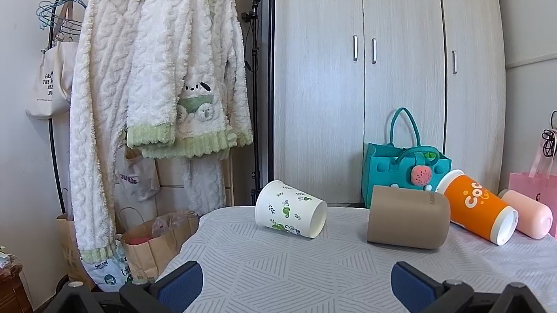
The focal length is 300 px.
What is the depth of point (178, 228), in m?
0.99
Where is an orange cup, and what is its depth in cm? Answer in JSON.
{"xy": [478, 208], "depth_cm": 37.5}
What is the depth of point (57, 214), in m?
1.02
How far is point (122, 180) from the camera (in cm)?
114.2
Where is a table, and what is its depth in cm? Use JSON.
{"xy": [290, 274], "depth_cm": 30.3}
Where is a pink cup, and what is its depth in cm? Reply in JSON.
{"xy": [527, 213], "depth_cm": 37.1}
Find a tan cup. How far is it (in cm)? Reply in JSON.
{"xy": [407, 217], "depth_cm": 33.9}
